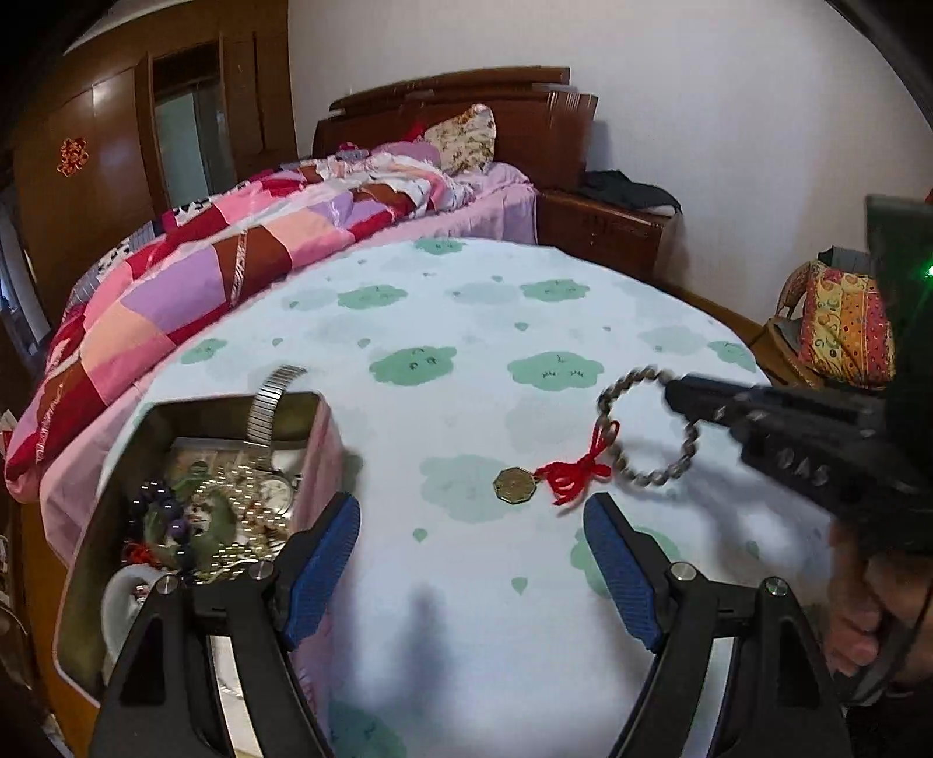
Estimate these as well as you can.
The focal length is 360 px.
Measured from the camera, what are the coordinates of the coin along x right, y down, z forward? Please use meters.
(0.024, 0.046, 0.197)

